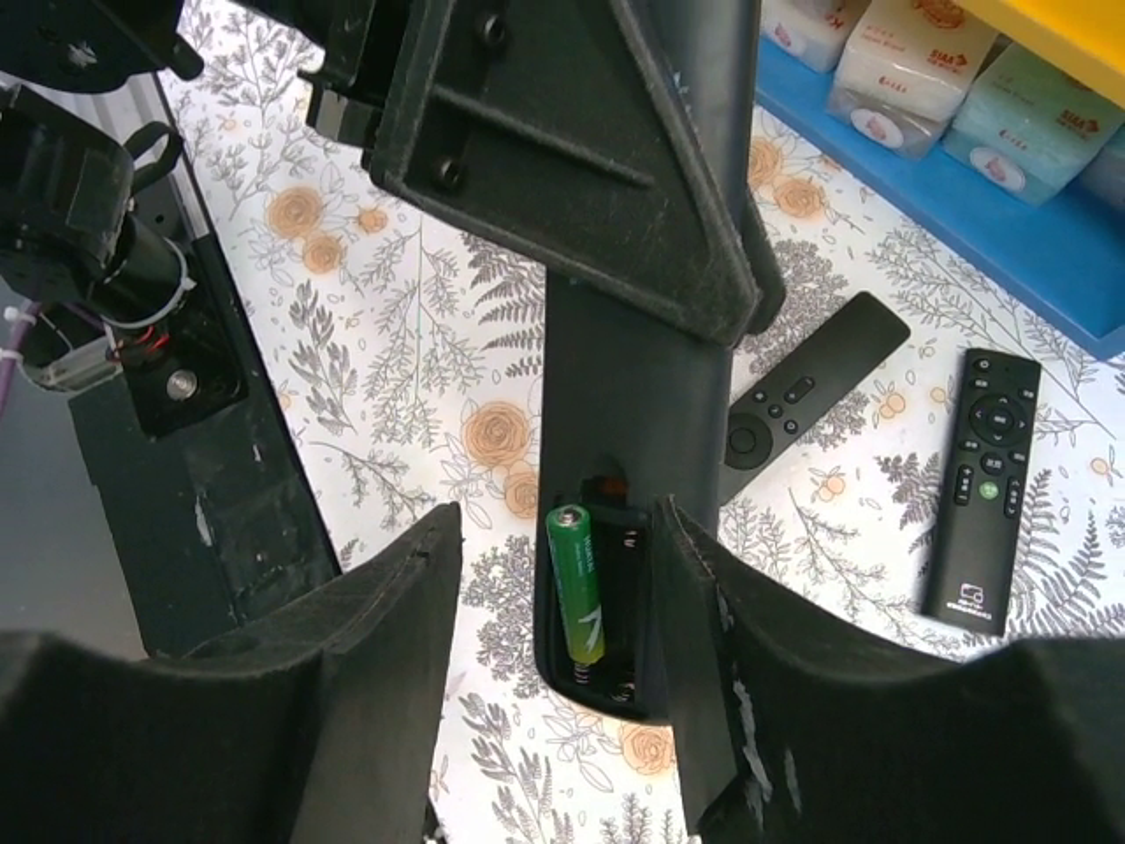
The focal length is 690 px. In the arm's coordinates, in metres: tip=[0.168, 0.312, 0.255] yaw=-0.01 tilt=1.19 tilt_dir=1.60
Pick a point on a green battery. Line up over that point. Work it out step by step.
Green battery: pixel (568, 523)
Going straight down, the gripper lands at: (562, 528)
Gap right in the picture ≈ 0.001 m
Gap up in the picture ≈ 0.001 m
Picture right, in the arm's axes = (cos(yaw), sin(yaw)) = (cos(-0.01), sin(-0.01)) = (1.000, -0.010)
Picture up, in the arm's axes = (-sin(yaw), cos(yaw)) = (0.010, 1.000)
Move = gap right × picture right + gap up × picture up = 0.001 × (1.000, -0.010) + 0.001 × (0.010, 1.000) = (0.001, 0.001) m
New position = tip + move = (0.168, 0.312) + (0.001, 0.001) = (0.169, 0.313) m
Distance to move = √(0.001² + 0.001²) = 0.001 m
Lined up before moving (within 0.02 m)? 0.001 < 0.02, so yes
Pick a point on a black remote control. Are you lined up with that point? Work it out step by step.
Black remote control: pixel (987, 470)
Going straight down, the gripper lands at: (562, 528)
Gap right in the picture ≈ 0.199 m
Gap up in the picture ≈ 0.063 m
Picture right, in the arm's axes = (cos(yaw), sin(yaw)) = (cos(-0.01), sin(-0.01)) = (1.000, -0.010)
Picture up, in the arm's axes = (-sin(yaw), cos(yaw)) = (0.010, 1.000)
Move = gap right × picture right + gap up × picture up = 0.199 × (1.000, -0.010) + 0.063 × (0.010, 1.000) = (0.200, 0.061) m
New position = tip + move = (0.168, 0.312) + (0.200, 0.061) = (0.368, 0.373) m
Distance to move = √(0.200² + 0.061²) = 0.209 m
Lined up (within 0.02 m)? 0.209 ≥ 0.02, so no
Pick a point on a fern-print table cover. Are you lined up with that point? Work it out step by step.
Fern-print table cover: pixel (399, 326)
Going straight down, the gripper lands at: (562, 528)
Gap right in the picture ≈ -0.127 m
Gap up in the picture ≈ 0.169 m
Picture right, in the arm's axes = (cos(yaw), sin(yaw)) = (cos(-0.01), sin(-0.01)) = (1.000, -0.010)
Picture up, in the arm's axes = (-sin(yaw), cos(yaw)) = (0.010, 1.000)
Move = gap right × picture right + gap up × picture up = -0.127 × (1.000, -0.010) + 0.169 × (0.010, 1.000) = (-0.125, 0.170) m
New position = tip + move = (0.168, 0.312) + (-0.125, 0.170) = (0.043, 0.482) m
Distance to move = √((-0.125)² + 0.170²) = 0.211 m
Lined up (within 0.02 m)? 0.211 ≥ 0.02, so no
